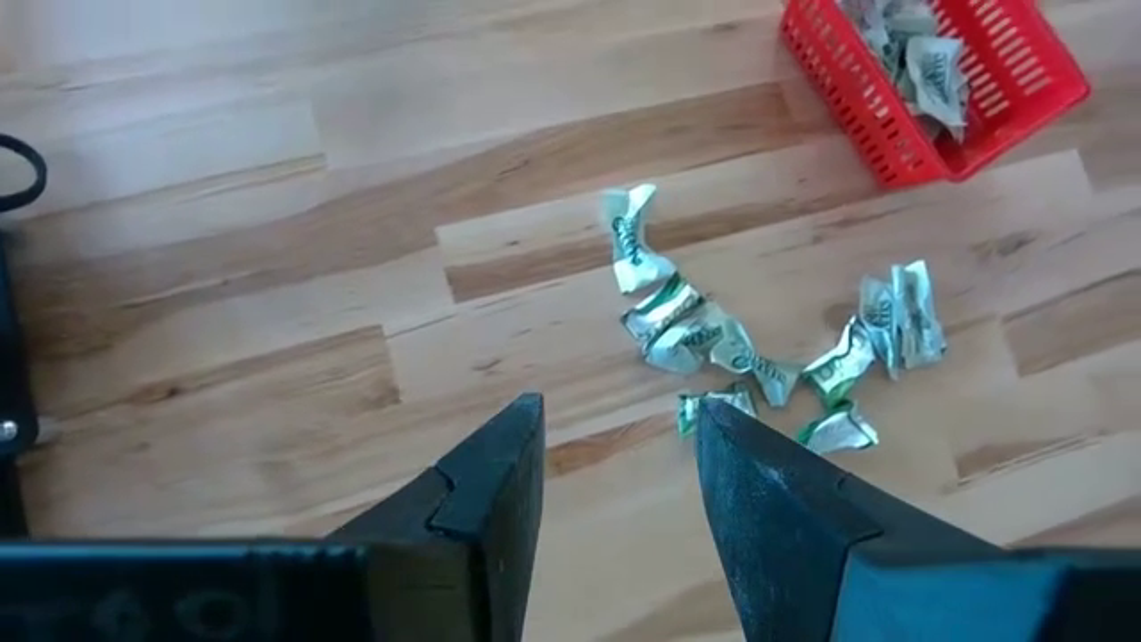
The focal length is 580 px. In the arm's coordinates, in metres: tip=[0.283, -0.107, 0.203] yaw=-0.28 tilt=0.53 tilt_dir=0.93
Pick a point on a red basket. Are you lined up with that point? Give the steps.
Red basket: at (1020, 68)
Going straight down, the gripper lands at: (518, 416)
Error right in the picture ~ 0.295 m
Error up in the picture ~ 0.205 m
Picture right, in the arm's axes = (cos(yaw), sin(yaw)) = (cos(-0.28), sin(-0.28)) = (0.961, -0.276)
Picture up, in the arm's axes = (-sin(yaw), cos(yaw)) = (0.276, 0.961)
Move = error right * picture right + error up * picture up = 0.295 * (0.961, -0.276) + 0.205 * (0.276, 0.961) = (0.340, 0.116) m
Target = tip + move = (0.283, -0.107) + (0.340, 0.116) = (0.623, 0.009) m
Length of the move = sqrt(0.340**2 + 0.116**2) = 0.359 m
Lined up (within 0.02 m)? 0.359 >= 0.02, so no
